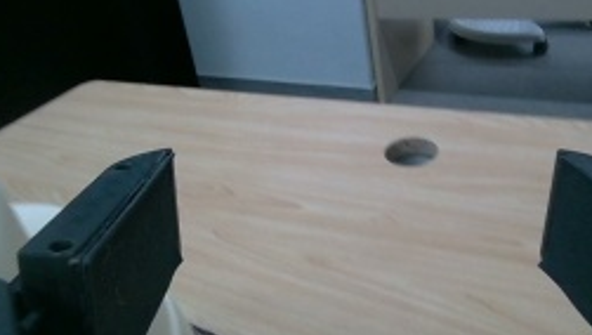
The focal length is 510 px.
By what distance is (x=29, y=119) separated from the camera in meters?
0.711

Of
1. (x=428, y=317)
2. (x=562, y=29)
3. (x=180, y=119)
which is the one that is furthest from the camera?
(x=562, y=29)

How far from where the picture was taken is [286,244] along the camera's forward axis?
398mm

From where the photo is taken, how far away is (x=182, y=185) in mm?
496

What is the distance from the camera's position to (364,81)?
1.733 meters

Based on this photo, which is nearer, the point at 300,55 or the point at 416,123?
the point at 416,123

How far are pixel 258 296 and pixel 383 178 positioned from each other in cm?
15.3

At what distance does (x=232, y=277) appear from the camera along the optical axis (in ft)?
1.245

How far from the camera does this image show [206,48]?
1988 mm

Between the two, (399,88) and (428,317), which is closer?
(428,317)

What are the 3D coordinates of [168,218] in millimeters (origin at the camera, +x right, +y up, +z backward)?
(-23, -9, -95)

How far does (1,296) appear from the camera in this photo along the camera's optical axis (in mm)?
64

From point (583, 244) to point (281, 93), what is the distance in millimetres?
1848

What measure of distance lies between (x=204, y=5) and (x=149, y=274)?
1924mm

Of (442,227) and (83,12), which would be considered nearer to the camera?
(442,227)

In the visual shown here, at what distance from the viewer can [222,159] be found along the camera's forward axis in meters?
0.523

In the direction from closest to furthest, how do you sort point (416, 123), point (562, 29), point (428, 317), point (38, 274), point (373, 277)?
1. point (38, 274)
2. point (428, 317)
3. point (373, 277)
4. point (416, 123)
5. point (562, 29)

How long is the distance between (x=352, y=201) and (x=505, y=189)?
4.80 inches

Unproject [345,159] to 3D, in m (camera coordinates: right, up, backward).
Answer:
(0.047, 0.008, -0.480)

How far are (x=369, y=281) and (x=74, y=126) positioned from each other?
1.549 ft

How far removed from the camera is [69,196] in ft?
1.704

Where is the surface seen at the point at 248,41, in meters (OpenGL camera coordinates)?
(-0.171, 0.463, -1.871)

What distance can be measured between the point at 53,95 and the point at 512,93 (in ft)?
4.831
